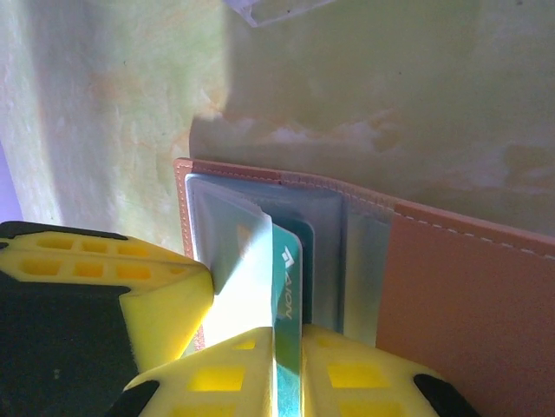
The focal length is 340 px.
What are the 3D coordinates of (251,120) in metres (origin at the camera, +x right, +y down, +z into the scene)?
(-0.009, -0.029, 0.111)

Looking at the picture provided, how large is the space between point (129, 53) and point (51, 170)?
8.27 inches

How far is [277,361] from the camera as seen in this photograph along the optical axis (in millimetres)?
87

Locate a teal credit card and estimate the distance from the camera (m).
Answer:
(288, 278), 0.080 m

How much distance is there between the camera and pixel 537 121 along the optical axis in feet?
0.199

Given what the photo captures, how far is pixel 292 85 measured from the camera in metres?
0.096

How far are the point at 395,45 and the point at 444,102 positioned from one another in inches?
0.67

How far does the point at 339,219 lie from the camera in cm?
8.9

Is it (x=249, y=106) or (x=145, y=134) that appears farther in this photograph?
(x=145, y=134)

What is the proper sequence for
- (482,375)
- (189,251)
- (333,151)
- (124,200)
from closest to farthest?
(482,375), (333,151), (189,251), (124,200)

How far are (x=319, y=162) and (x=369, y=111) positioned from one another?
21mm

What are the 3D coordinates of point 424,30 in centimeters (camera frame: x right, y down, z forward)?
(3.0, -3.7, 7.0)

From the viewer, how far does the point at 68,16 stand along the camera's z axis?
0.196m

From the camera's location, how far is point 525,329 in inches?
2.27

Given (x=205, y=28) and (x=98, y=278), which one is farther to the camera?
(x=205, y=28)

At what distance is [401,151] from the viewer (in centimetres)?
7.9

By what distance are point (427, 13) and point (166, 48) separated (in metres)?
0.104

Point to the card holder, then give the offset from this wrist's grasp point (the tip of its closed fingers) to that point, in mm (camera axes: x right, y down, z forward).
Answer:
(460, 295), offset (33, -20, -28)

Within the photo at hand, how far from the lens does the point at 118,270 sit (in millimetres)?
104
